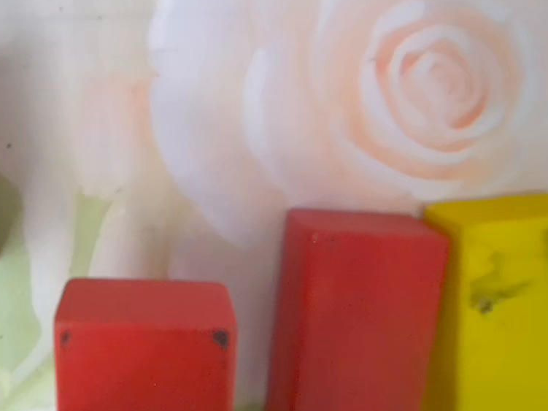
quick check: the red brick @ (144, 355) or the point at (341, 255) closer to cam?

The red brick @ (144, 355)

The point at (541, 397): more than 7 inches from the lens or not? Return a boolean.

False

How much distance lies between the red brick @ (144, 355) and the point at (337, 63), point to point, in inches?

2.7 inches

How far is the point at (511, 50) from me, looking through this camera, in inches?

4.8 inches

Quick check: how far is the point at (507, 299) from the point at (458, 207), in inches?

0.7 inches

